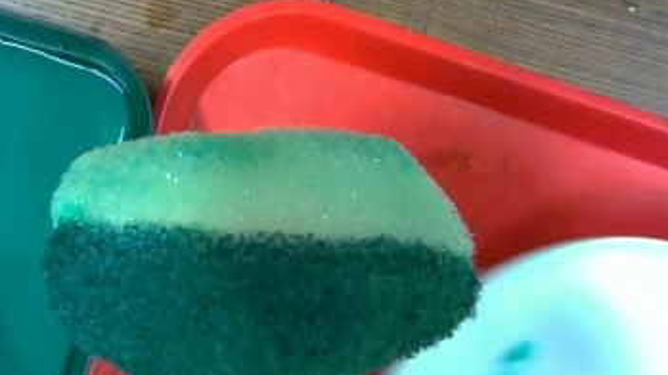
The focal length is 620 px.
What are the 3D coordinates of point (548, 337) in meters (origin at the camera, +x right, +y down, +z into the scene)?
(0.081, 0.058, 0.252)

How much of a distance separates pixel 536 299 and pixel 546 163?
5.2 centimetres

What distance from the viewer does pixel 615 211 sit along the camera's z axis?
260 mm

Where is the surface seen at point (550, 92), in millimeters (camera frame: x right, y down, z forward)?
(75, -33, 232)

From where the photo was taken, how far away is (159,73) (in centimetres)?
20.7

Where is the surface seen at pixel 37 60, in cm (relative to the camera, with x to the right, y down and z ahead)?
(-9.7, -4.2, 19.2)

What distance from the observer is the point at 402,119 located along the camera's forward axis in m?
0.231

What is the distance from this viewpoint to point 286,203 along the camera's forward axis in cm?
6.8

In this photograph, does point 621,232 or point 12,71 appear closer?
point 12,71

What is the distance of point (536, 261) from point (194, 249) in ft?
0.655

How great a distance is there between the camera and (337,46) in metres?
0.216

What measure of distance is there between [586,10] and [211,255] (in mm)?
224

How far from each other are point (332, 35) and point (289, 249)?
15.8 centimetres

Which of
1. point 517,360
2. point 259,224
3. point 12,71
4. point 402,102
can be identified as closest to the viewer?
point 259,224

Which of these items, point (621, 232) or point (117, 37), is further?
point (621, 232)

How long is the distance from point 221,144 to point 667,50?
23.8cm

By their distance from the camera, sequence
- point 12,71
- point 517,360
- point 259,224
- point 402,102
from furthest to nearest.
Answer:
1. point 517,360
2. point 402,102
3. point 12,71
4. point 259,224

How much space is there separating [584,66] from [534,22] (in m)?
0.027

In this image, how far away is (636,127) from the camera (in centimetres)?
24.4

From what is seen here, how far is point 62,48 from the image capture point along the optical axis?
0.193m

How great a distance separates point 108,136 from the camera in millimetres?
202

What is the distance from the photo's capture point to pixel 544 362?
25.4 cm

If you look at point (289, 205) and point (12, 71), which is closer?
point (289, 205)
